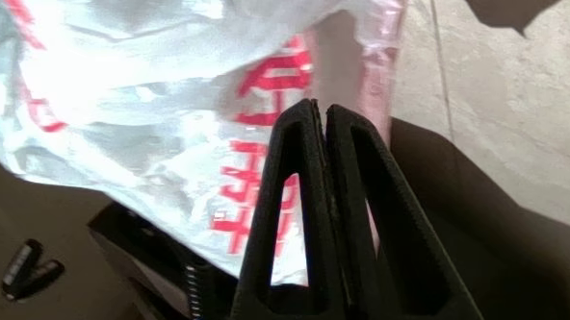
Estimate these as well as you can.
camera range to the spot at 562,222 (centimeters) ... 55
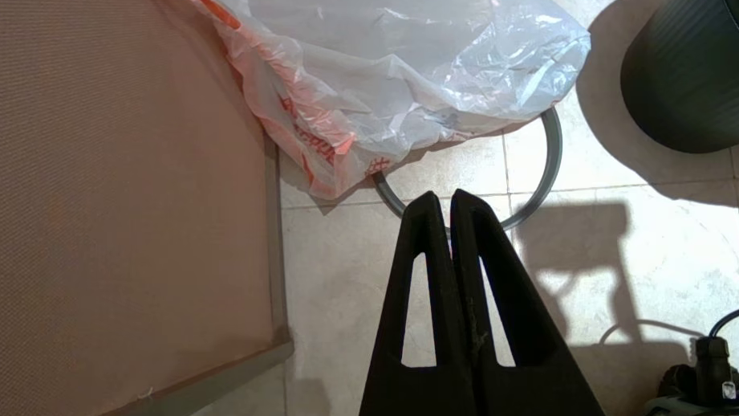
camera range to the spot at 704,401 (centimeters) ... 43
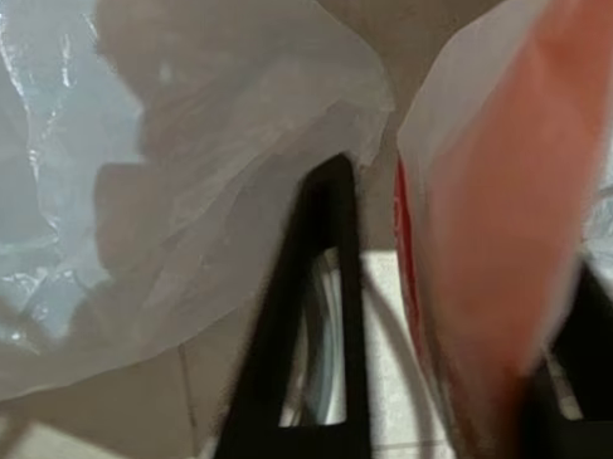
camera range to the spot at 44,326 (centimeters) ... 30
